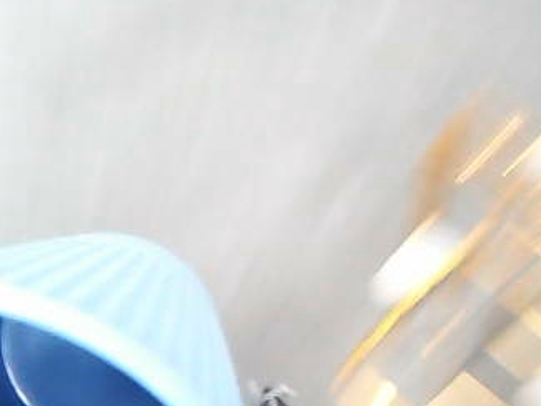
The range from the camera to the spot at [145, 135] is 57.5cm.
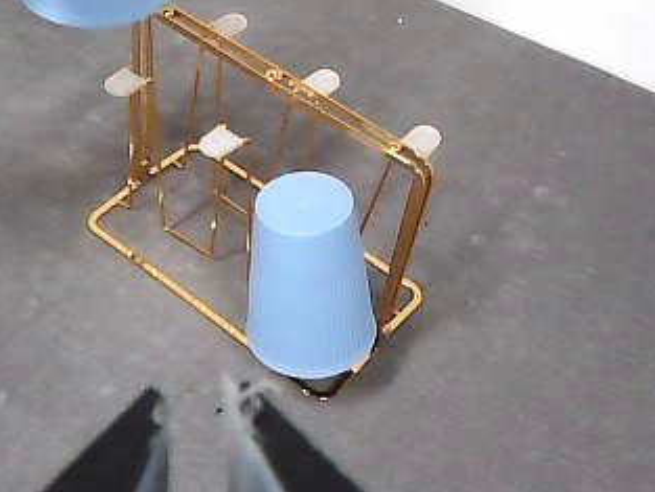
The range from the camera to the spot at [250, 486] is 11.2cm.
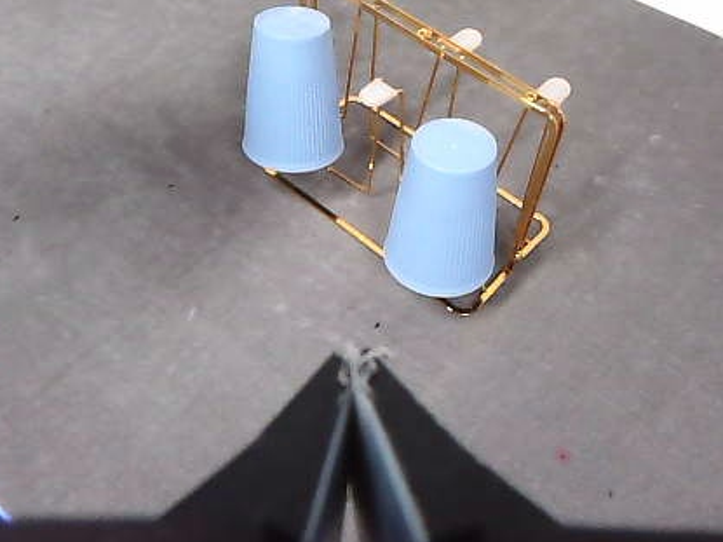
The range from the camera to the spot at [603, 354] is 59.0cm.
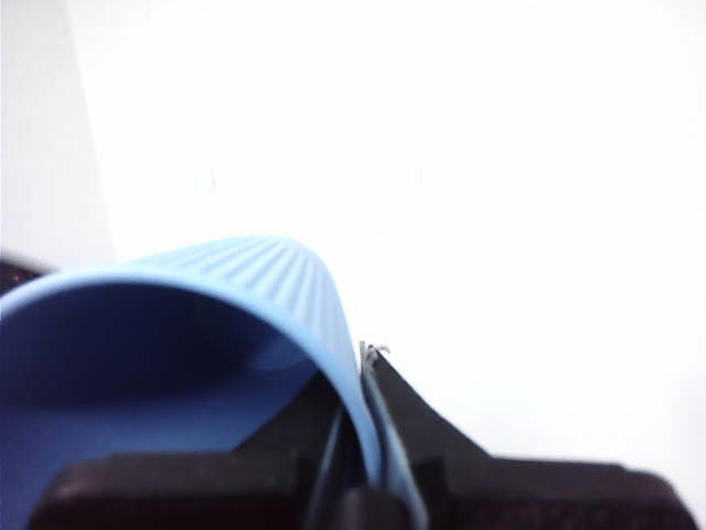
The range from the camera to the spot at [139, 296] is 16.5cm.
